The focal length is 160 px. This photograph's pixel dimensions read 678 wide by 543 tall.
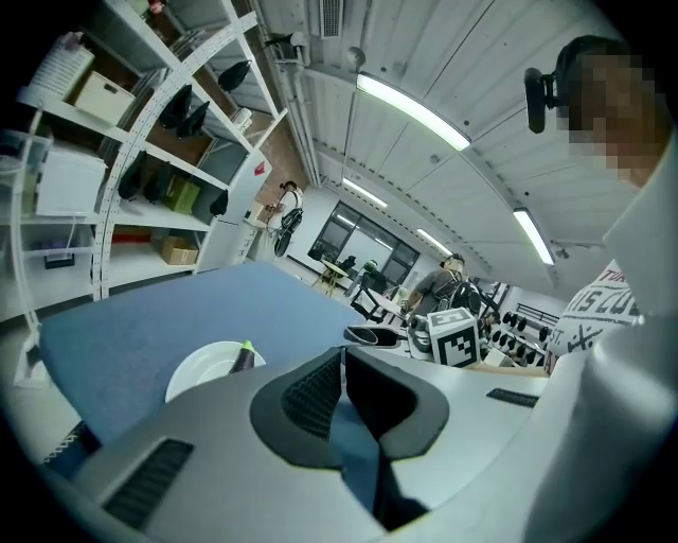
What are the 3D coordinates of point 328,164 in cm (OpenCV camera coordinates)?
(-27.6, -270.2, 369.5)

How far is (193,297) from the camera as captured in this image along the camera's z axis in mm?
253

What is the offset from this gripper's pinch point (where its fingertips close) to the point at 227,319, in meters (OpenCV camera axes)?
(-0.228, 0.045, 0.159)

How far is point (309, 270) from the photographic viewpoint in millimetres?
5079

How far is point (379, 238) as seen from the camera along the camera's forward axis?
495.4 cm

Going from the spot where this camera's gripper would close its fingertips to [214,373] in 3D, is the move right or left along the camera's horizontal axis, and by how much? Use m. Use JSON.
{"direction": "left", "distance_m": 0.176}

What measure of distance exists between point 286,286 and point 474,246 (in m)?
4.432

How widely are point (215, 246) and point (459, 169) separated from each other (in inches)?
128.63

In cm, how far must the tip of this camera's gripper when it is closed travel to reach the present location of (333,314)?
53.6

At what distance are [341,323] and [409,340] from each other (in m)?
0.398

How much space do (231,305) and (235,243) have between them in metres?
2.215

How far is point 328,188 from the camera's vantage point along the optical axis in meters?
4.855

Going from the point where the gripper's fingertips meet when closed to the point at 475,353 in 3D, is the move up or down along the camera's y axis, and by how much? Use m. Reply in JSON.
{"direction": "down", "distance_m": 0.055}

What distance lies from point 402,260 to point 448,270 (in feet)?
12.354

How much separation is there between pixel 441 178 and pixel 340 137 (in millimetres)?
1918

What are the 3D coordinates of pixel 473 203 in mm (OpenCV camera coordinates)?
(2205, -1101, 2082)

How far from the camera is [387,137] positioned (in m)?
1.941

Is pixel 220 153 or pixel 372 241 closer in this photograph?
pixel 220 153

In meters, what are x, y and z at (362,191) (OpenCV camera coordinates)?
(0.529, -1.787, 3.423)

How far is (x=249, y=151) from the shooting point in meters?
1.138

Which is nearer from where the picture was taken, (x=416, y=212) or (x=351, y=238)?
(x=416, y=212)

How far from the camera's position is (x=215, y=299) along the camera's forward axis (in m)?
0.294

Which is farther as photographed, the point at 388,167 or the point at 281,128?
the point at 388,167

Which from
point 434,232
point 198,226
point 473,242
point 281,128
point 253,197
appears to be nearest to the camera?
point 198,226

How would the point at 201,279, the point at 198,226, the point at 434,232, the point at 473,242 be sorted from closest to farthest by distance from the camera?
the point at 201,279 < the point at 198,226 < the point at 473,242 < the point at 434,232

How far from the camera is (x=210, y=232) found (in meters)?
1.285

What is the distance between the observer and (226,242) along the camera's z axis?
67.70 inches
